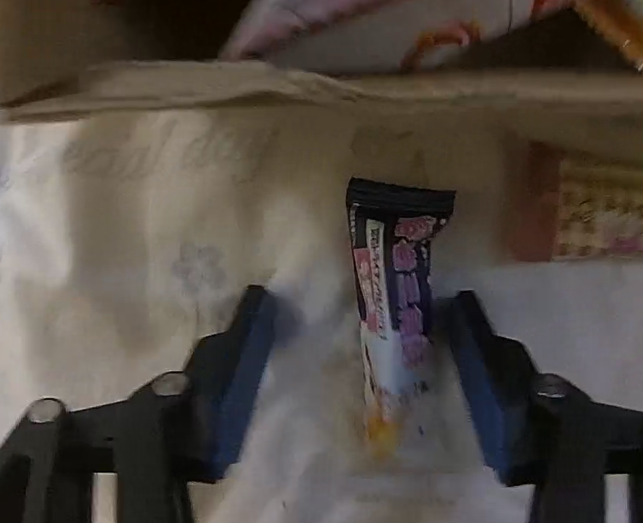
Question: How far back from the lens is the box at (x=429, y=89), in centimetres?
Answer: around 4.7 centimetres

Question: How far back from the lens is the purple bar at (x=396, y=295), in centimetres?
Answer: around 10.7 centimetres

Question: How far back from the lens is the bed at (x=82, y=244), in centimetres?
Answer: around 12.3 centimetres

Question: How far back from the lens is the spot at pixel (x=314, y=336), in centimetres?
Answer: around 12.0 centimetres

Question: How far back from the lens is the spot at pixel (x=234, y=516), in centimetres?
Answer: around 11.9 centimetres

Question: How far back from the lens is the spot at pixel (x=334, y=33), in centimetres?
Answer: around 5.8 centimetres

